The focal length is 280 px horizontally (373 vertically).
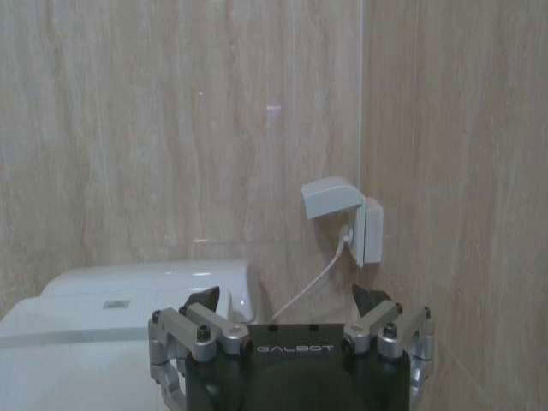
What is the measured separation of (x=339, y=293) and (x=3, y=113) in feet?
2.89

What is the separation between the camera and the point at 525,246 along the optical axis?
0.24 meters

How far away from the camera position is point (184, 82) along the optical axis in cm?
64.5

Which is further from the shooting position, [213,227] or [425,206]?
[213,227]

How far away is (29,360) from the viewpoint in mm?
384

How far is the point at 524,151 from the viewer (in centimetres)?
24.5

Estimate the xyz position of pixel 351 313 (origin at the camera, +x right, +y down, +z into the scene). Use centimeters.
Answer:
(19.2, 19.9, 70.2)

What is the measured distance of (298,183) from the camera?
2.245ft

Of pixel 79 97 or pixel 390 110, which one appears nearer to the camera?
pixel 390 110

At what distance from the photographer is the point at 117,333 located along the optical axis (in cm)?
41.7

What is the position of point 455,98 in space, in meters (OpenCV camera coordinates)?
(0.218, -0.100, 0.333)

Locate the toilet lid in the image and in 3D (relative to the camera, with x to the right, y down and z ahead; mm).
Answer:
(77, 343), at (-289, 147, 400)

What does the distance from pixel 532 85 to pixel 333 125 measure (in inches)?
17.51

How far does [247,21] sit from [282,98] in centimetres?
15.1

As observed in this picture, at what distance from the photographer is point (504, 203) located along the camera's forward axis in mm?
266

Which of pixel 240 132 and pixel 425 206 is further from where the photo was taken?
pixel 240 132

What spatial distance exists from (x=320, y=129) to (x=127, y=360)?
522mm

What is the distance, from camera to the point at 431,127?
0.38 metres
